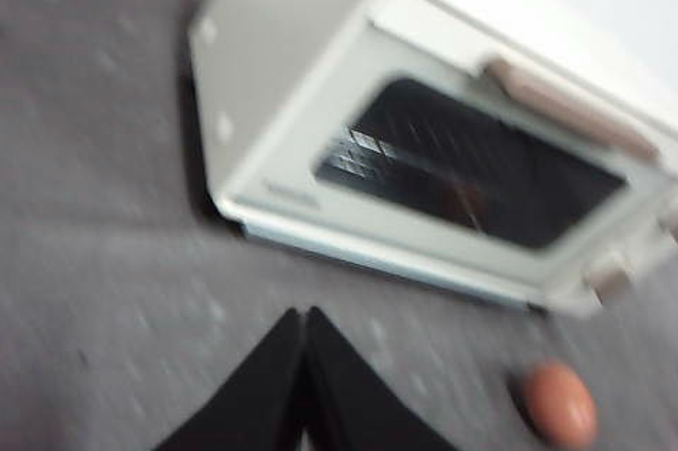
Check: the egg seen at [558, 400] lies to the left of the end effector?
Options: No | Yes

No

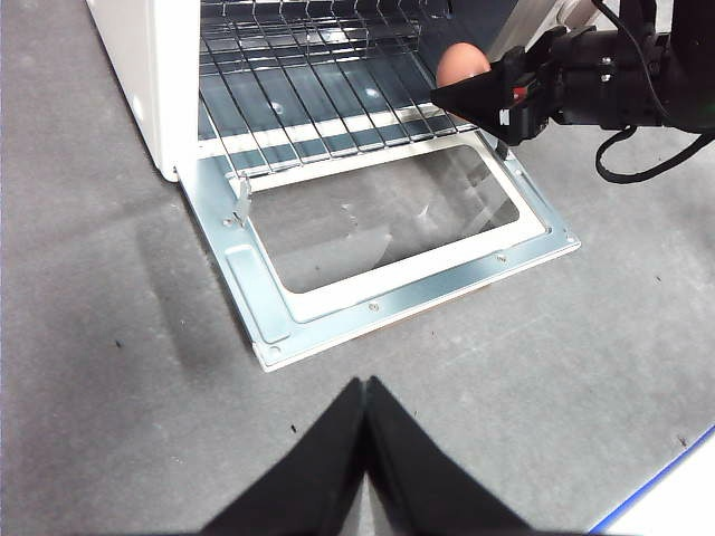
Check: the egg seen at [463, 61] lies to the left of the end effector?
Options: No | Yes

No

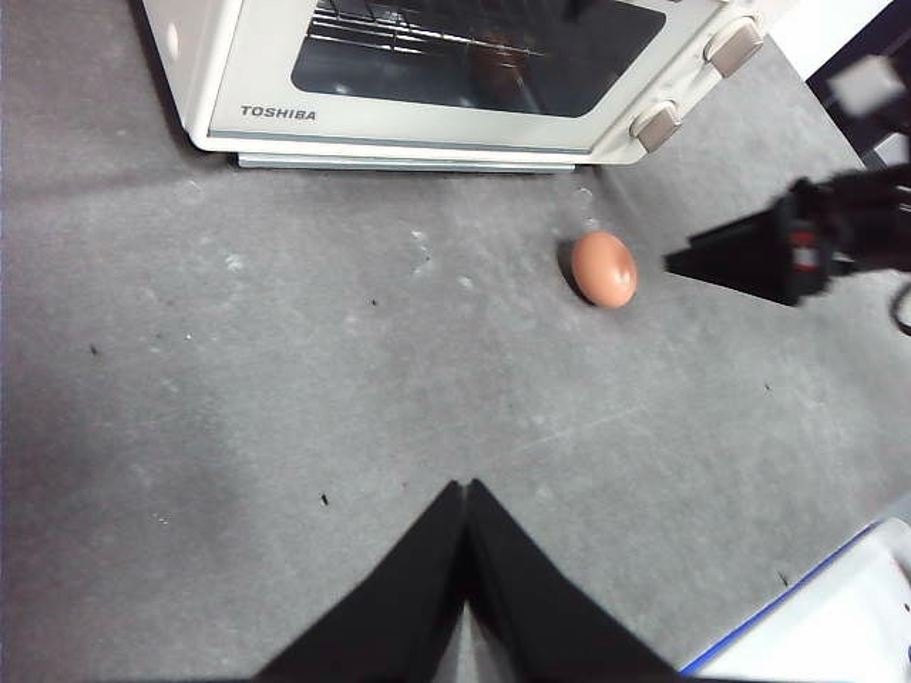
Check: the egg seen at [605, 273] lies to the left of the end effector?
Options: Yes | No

No

